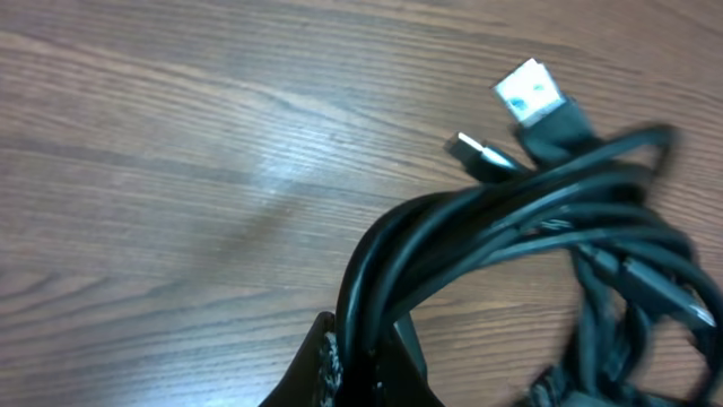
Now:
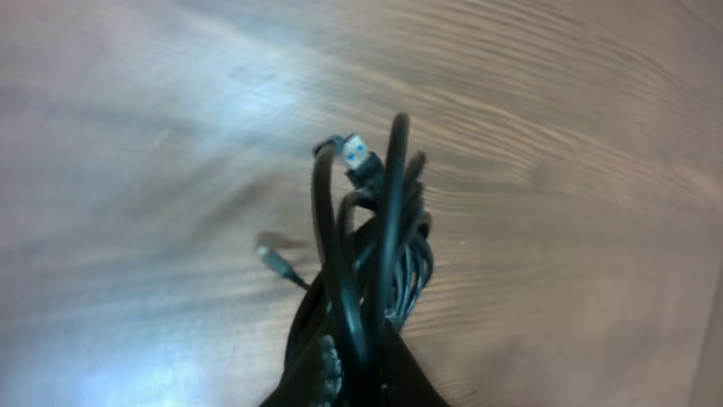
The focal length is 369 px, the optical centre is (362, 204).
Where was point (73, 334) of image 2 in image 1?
[198, 361]
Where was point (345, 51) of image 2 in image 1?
[416, 114]
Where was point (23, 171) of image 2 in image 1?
[171, 225]
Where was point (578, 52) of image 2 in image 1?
[634, 97]
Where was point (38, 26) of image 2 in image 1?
[190, 115]
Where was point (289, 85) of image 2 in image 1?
[371, 146]
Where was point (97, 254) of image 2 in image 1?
[219, 293]
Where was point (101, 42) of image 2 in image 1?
[230, 123]
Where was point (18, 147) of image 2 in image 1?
[170, 206]
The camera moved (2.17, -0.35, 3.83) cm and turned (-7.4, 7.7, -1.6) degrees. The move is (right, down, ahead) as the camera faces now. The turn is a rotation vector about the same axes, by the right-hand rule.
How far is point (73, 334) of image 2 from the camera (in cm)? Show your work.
In image 1: (198, 361)
Lens distortion: small
With the camera's turn undone = (198, 361) rotated by (7.4, -7.7, 1.6) degrees = (140, 311)
Shift in x = 140 - 73 = 67 px
Pixels from centre = 140 - 362 = -222 px
Depth = (focal length * move right - pixels from centre * move ahead) / shift = (369 * 2.17 - (-222) * 3.83) / 67 = (800.73 - (-850.26)) / 67 = 1650.99 / 67 = 24.6 cm
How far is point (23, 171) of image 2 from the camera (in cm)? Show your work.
In image 1: (171, 225)
Lens distortion: small
With the camera's turn undone = (171, 225) rotated by (7.4, -7.7, 1.6) degrees = (103, 170)
Shift in x = 103 - 23 = 80 px
Pixels from centre = 103 - 362 = -259 px
Depth = (focal length * move right - pixels from centre * move ahead) / shift = (369 * 2.17 - (-259) * 3.83) / 80 = (800.73 - (-991.97)) / 80 = 1792.7 / 80 = 22.4 cm
